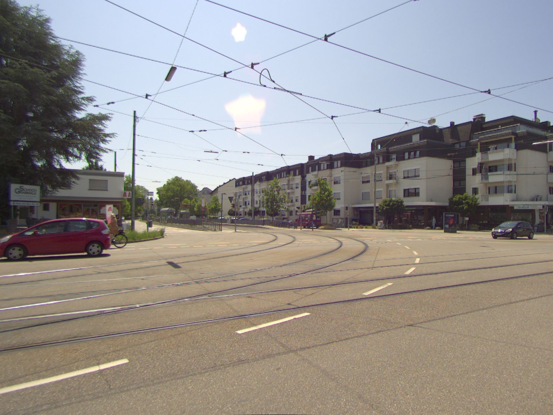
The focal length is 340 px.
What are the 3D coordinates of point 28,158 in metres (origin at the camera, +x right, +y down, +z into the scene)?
(-21.67, -4.11, 29.78)

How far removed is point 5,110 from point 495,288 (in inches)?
1356

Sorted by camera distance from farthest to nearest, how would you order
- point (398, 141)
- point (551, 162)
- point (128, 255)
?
point (398, 141)
point (551, 162)
point (128, 255)

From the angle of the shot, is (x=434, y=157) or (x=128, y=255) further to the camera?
(x=434, y=157)

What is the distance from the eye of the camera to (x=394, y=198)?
157 feet

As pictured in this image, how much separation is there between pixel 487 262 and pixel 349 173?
164 ft

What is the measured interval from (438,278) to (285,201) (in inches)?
2623

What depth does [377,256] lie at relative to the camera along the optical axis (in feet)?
43.1

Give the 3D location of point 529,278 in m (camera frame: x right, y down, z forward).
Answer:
(6.42, 1.74, 8.61)

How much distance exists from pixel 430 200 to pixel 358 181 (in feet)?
51.4

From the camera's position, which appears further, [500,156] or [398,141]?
[398,141]

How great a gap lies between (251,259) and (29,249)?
8.19 m

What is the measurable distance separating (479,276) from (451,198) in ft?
135

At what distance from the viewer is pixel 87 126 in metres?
28.8

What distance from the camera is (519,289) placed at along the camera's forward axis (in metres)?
7.32

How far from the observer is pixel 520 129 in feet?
143

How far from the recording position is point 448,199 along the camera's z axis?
45.9m

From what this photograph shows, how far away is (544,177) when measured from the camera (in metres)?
45.6

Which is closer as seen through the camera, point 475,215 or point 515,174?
point 515,174

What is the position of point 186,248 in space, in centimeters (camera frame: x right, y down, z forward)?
(-403, 178, 1529)

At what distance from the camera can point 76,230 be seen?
43.5 ft

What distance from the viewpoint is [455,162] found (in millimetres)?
51774

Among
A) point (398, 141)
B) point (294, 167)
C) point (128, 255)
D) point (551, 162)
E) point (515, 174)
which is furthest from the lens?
point (294, 167)
